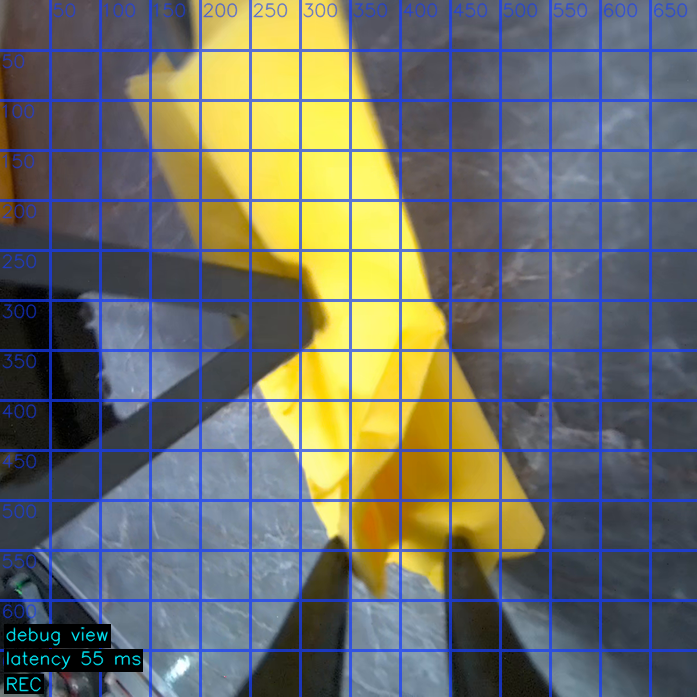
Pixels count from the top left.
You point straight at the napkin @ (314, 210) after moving 1.8 centimeters to the left and 7.0 centimeters up.
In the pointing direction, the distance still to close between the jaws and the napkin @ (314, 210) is 3.6 centimeters.
